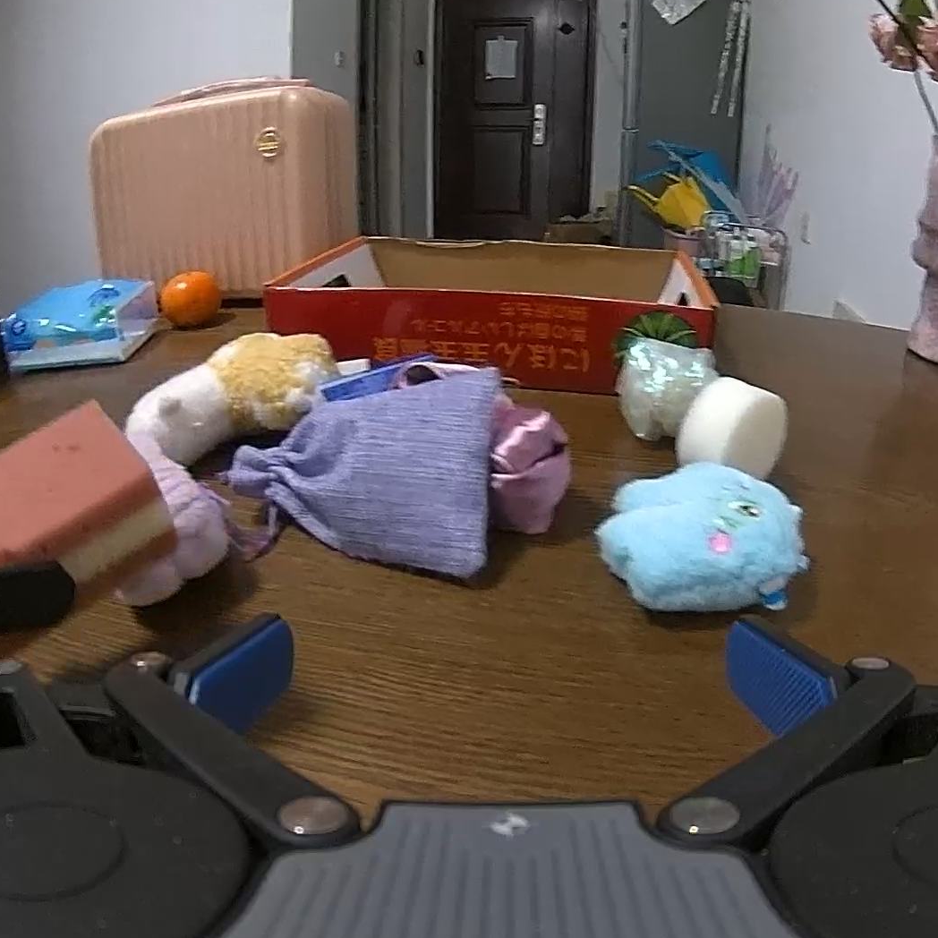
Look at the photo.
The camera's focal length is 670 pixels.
The z-distance from the camera to the blue plush is 25.5 centimeters.
The 3D distance between the blue plush at column 704, row 537 and the box at column 491, row 331 comes to 24.8 centimeters.
The span of the blue plush from edge to edge is 8.8 centimeters.
